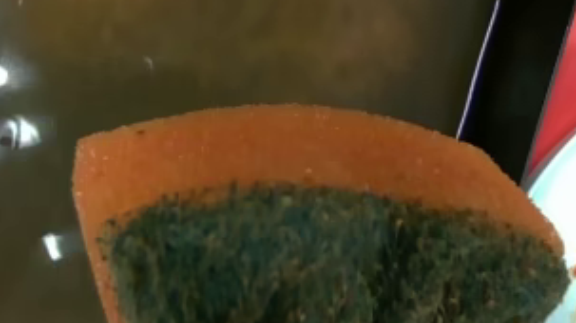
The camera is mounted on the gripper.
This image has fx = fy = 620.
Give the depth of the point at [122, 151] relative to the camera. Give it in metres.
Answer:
0.076 metres.
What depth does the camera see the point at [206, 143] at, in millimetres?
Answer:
73 millimetres.
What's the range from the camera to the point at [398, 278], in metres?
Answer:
0.067 metres.
